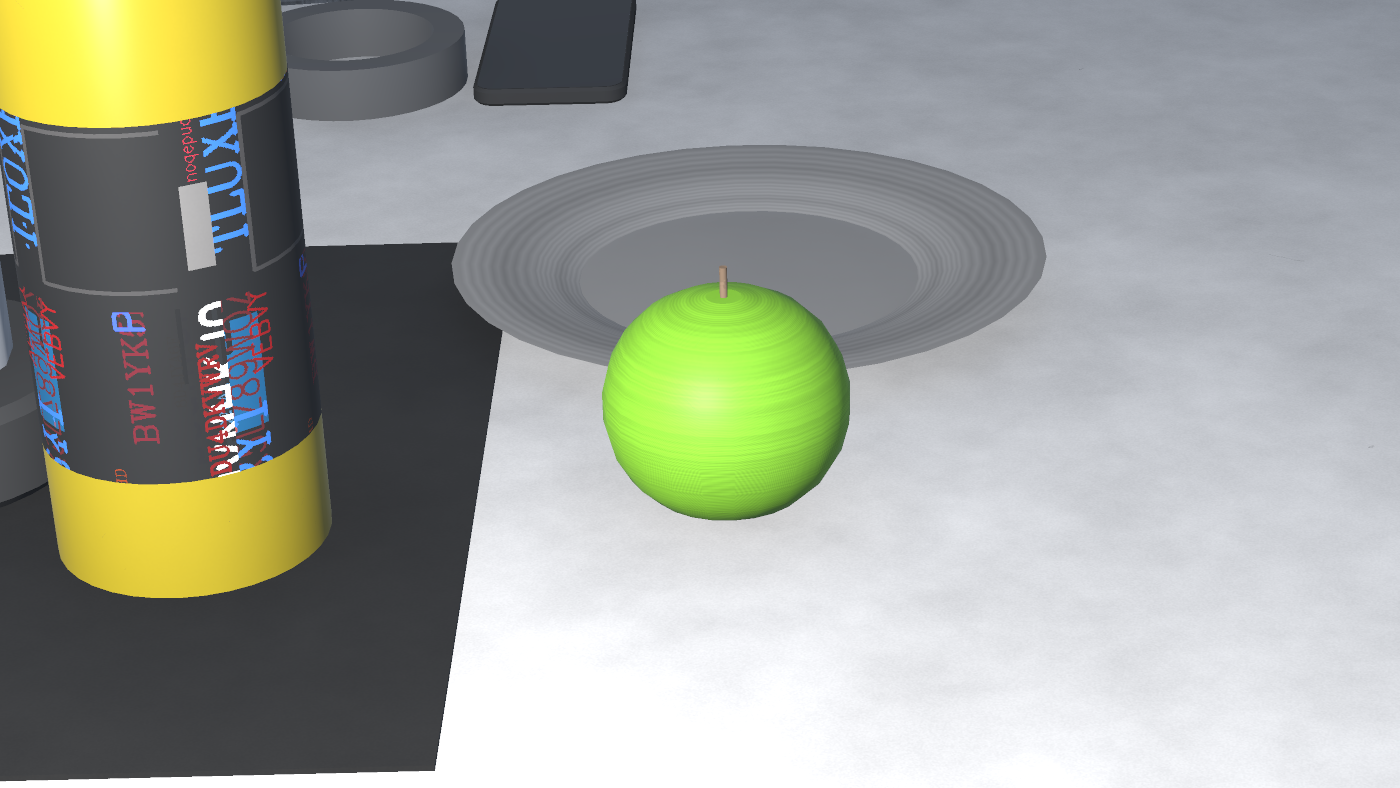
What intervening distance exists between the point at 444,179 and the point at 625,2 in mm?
227

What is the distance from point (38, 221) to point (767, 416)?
0.227 metres

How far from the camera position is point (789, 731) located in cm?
76.6

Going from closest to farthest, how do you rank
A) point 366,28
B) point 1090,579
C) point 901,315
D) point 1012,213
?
point 1090,579 → point 901,315 → point 1012,213 → point 366,28

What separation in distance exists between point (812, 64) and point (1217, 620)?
529 mm

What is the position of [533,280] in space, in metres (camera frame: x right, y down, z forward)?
(-0.063, -0.043, 1.029)

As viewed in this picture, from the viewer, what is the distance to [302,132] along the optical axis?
1217mm

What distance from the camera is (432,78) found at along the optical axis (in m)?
1.240

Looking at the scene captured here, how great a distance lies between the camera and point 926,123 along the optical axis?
47.46 inches

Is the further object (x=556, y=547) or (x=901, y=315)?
(x=901, y=315)

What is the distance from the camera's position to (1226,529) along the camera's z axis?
2.835ft

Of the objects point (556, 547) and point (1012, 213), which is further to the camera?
point (1012, 213)

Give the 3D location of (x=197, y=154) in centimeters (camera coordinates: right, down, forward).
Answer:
(-14.5, -6.9, 78.2)

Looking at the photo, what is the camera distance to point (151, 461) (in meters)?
0.819

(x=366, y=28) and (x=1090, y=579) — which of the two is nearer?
(x=1090, y=579)

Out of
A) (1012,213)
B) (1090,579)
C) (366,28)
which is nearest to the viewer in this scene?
(1090,579)

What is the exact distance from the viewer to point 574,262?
1.056 metres

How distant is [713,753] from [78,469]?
0.221m

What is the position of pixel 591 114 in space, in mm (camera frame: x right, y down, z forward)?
(-49, -127, 1228)

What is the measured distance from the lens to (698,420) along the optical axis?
835 millimetres

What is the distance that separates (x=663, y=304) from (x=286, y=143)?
0.132m

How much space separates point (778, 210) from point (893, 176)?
0.165 ft

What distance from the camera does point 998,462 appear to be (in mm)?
910
